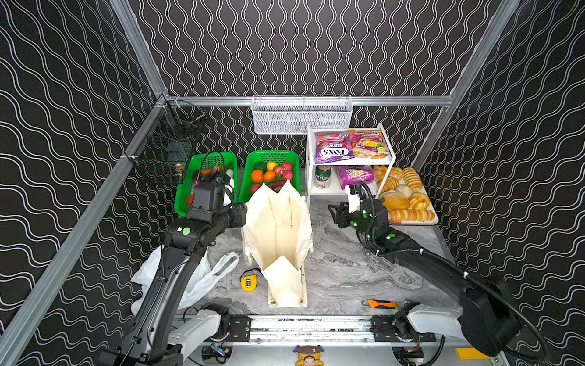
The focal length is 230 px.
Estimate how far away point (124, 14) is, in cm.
70.8
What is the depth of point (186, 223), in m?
0.47
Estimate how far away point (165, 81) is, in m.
0.91
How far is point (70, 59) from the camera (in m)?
0.55
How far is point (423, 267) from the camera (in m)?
0.52
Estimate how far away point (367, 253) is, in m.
0.93
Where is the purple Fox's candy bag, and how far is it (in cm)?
(329, 146), 79.4 cm
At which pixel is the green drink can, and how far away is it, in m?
(322, 173), 0.863 m
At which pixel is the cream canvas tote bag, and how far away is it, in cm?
(276, 229), 98.9 cm
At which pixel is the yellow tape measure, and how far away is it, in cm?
(249, 283), 84.0 cm
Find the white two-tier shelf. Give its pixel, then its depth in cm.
(336, 159), 78.2 cm
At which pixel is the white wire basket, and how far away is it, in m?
(269, 114), 0.866 m
